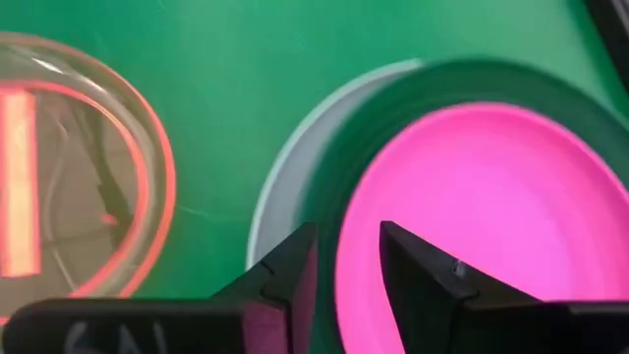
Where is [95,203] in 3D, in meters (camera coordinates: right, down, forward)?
(-0.113, 0.013, 0.162)

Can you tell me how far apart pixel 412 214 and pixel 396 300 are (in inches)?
3.80

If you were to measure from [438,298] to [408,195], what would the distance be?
0.390 feet

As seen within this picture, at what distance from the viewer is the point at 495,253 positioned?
0.19 meters

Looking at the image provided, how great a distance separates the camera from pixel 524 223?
0.19m

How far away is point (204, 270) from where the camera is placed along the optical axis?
0.549 feet

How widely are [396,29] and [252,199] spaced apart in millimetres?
156

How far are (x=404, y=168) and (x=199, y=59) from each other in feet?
0.45

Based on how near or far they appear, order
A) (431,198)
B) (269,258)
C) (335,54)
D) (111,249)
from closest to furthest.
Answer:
(269,258)
(111,249)
(431,198)
(335,54)

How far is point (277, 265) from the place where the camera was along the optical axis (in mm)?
72

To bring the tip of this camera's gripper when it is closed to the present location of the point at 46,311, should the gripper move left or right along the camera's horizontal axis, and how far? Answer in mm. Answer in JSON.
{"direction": "left", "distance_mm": 41}

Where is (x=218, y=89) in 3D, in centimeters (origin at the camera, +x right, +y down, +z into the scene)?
(-5.9, -5.2, 19.0)

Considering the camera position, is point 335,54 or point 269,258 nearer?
point 269,258

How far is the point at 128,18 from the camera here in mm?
187

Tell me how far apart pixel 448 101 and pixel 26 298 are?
235 millimetres

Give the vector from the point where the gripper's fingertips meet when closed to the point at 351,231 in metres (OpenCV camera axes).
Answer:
(0.007, 0.009, 0.057)

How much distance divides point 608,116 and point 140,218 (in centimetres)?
28.0

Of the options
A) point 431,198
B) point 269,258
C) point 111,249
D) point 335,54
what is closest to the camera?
point 269,258

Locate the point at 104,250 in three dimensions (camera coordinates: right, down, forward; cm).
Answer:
(-10.6, 3.6, 15.8)

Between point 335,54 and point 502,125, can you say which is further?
point 335,54

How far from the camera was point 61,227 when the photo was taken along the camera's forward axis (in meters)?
0.16

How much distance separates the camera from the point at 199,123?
18.3cm

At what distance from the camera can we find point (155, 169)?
0.553 ft

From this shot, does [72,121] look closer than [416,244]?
No

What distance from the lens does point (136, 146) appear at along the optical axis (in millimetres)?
171

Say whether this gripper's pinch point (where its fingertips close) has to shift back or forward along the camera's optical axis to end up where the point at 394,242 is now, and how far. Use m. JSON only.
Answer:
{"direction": "back", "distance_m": 0.020}

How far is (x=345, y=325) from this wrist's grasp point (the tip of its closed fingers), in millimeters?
72
